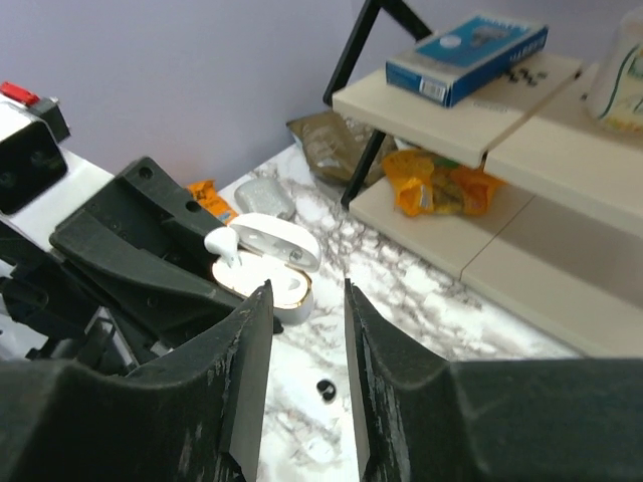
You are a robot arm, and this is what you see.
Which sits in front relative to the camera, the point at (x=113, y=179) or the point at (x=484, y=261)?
point at (x=113, y=179)
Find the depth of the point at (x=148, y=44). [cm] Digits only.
64.1
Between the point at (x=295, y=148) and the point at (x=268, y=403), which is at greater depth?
point at (x=295, y=148)
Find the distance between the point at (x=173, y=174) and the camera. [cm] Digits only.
78.0
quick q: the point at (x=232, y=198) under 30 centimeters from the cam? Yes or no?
no
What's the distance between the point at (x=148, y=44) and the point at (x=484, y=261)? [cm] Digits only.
63.4
